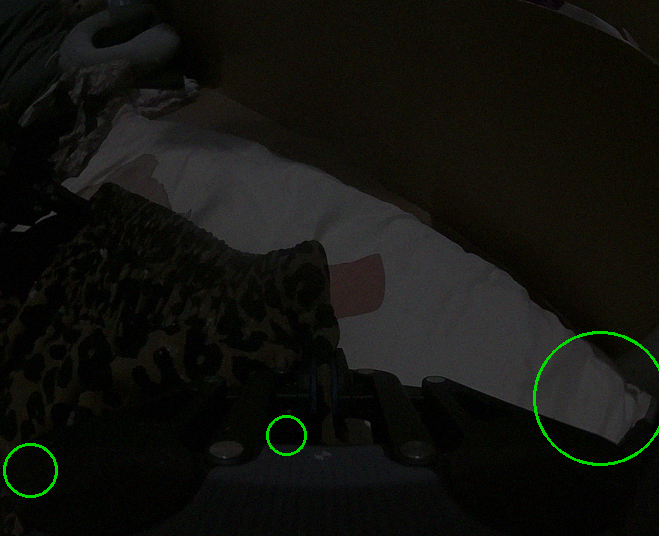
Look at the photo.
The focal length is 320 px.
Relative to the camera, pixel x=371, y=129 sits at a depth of 31 cm.
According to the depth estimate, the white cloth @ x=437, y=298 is 22 cm from the camera.
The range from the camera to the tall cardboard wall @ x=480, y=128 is 21 cm.
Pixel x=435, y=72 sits 21 cm from the camera.
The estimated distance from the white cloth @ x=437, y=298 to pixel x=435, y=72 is 18 cm.
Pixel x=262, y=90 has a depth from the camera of 45 cm.
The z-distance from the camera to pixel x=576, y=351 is 18 cm.
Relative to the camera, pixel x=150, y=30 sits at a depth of 46 cm.
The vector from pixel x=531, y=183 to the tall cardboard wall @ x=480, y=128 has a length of 6 cm.
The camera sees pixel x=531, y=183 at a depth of 20 cm.
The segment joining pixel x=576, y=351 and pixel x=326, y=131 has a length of 35 cm.
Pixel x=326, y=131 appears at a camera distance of 38 cm.
